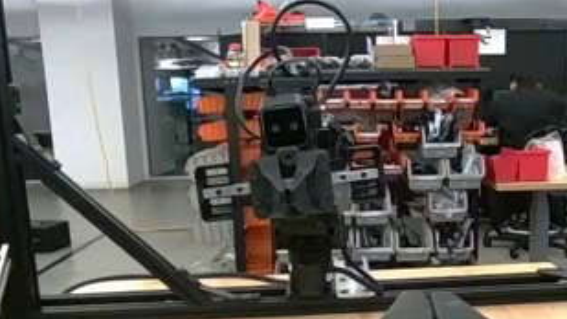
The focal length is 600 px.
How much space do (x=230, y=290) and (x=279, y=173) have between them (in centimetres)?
27.6

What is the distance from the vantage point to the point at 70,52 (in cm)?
529.4

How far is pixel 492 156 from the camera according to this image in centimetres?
231.8

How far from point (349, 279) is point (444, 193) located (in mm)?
1551

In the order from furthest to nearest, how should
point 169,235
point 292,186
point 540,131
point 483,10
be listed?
1. point 483,10
2. point 169,235
3. point 540,131
4. point 292,186

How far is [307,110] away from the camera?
0.602 metres

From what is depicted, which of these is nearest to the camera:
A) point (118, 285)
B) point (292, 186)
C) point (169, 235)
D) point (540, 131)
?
point (292, 186)

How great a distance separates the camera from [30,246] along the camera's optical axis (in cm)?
76.4

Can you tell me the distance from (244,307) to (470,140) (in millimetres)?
1744

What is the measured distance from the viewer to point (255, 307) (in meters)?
0.739

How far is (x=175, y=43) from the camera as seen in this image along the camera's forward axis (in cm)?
526.8

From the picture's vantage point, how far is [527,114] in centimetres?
258.0

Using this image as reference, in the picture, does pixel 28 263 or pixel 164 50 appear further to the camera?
pixel 164 50

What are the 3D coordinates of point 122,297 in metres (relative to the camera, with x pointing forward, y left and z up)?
(0.788, 0.206, -0.181)

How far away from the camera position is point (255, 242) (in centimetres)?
266.3

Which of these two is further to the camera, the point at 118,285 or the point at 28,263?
the point at 118,285

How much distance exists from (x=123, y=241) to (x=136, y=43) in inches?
189.05

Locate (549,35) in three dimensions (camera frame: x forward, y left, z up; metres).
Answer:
(4.115, -1.904, 0.889)

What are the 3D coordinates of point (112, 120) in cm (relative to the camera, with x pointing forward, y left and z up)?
(529.3, 141.0, 31.5)

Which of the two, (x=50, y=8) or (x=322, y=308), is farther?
(x=50, y=8)

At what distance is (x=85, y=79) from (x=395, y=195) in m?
3.664

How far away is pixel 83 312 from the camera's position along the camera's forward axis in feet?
2.476

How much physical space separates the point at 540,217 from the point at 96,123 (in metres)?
3.940
